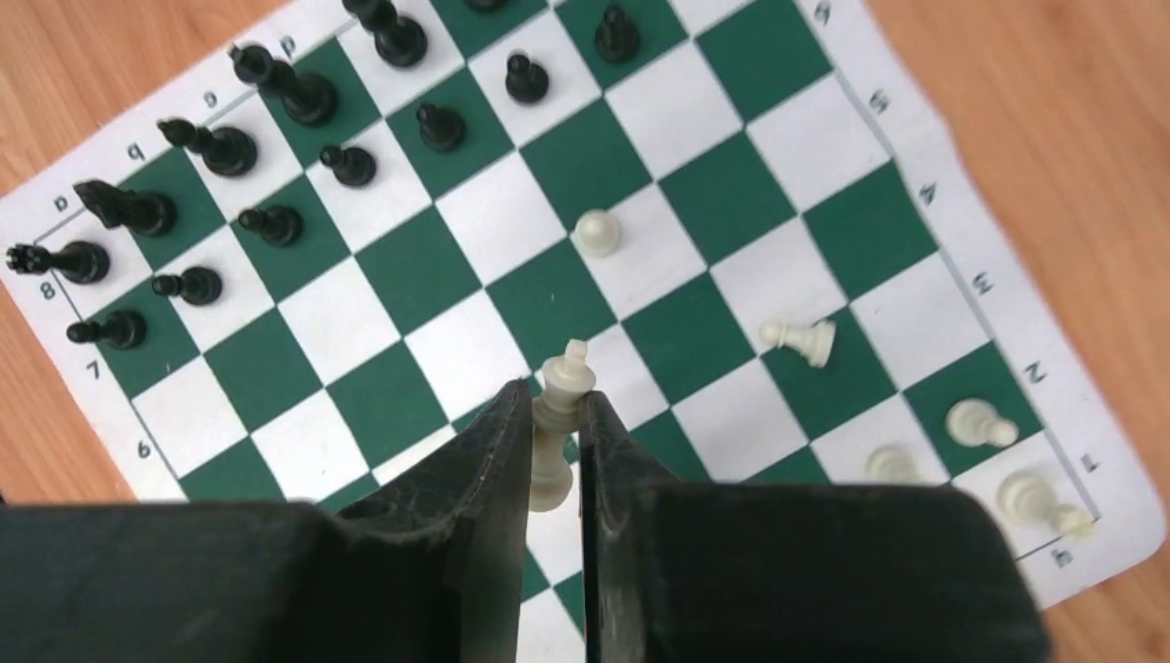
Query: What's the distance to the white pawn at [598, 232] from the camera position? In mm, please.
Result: 213 millimetres
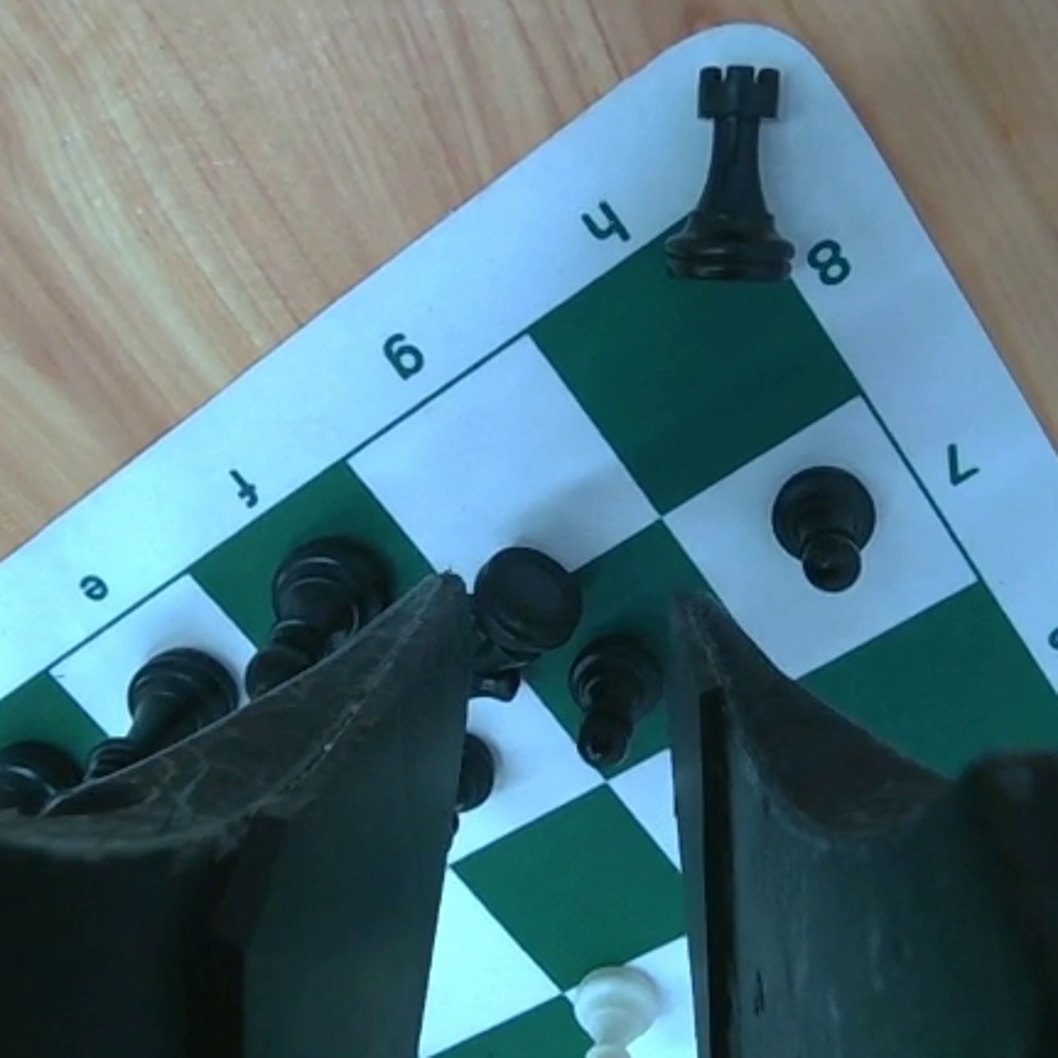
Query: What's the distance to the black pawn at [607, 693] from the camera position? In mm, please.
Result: 172 millimetres
